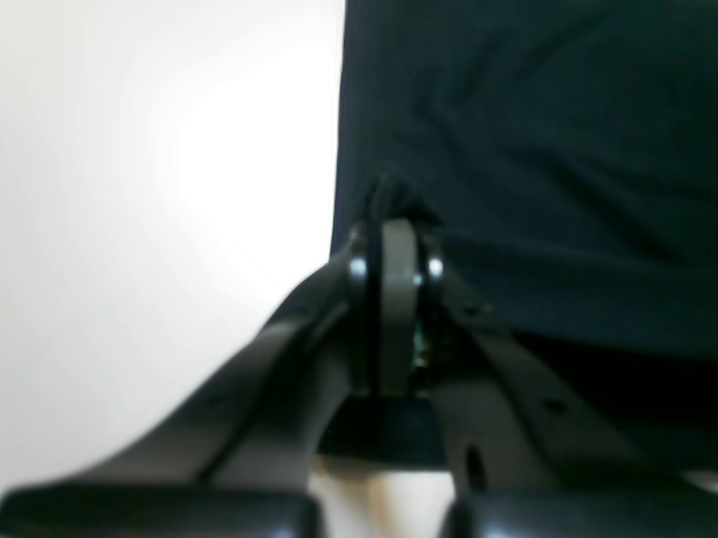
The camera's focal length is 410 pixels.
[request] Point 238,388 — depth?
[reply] 6.5 cm.
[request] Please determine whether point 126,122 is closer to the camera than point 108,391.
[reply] No.
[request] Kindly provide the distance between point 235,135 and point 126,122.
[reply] 6.2 cm.
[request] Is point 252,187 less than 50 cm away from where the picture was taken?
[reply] Yes.
